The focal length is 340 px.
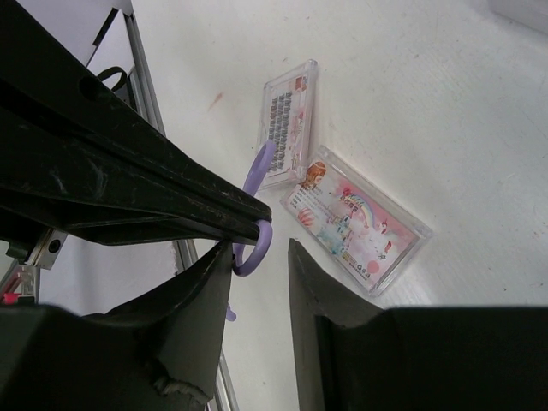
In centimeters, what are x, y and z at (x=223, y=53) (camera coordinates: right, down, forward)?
(-6.3, -19.6, 41.7)

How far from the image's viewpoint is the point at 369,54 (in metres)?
0.280

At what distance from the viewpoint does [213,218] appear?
0.417 ft

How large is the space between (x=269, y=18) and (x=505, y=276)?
1.114ft

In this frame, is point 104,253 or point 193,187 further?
point 104,253

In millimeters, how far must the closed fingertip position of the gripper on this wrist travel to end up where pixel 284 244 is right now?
158

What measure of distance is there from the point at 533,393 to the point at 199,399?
79 millimetres

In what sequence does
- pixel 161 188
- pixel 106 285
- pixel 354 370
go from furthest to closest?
pixel 106 285
pixel 161 188
pixel 354 370

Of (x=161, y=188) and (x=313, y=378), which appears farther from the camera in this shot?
(x=161, y=188)

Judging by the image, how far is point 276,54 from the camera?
0.354 m

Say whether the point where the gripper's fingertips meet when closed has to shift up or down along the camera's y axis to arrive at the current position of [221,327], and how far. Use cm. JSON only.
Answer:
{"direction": "down", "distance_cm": 2.5}

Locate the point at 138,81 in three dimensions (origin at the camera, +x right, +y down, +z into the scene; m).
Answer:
(-0.231, -0.219, 0.566)

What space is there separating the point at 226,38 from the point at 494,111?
1.066 ft

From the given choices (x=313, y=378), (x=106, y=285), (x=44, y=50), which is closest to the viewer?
(x=313, y=378)

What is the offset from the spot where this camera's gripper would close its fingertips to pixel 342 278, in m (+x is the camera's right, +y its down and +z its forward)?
(0.060, 0.037, 0.114)

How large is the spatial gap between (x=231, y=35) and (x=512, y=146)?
338mm

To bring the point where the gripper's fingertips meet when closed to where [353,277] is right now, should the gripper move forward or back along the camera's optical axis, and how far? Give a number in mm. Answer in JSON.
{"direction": "forward", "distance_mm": 105}

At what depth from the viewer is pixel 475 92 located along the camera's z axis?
0.729 feet

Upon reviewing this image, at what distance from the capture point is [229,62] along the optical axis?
0.406 m

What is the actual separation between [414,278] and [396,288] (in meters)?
0.015

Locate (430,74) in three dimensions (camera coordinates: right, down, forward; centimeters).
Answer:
(11.5, -10.0, 24.4)

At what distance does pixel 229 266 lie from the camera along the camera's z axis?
13.4 cm

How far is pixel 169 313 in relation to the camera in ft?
0.225

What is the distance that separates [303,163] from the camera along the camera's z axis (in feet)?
0.960

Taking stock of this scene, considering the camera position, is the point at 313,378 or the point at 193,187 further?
the point at 193,187

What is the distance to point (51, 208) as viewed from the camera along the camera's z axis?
12.6cm

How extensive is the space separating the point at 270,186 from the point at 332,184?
0.075 meters
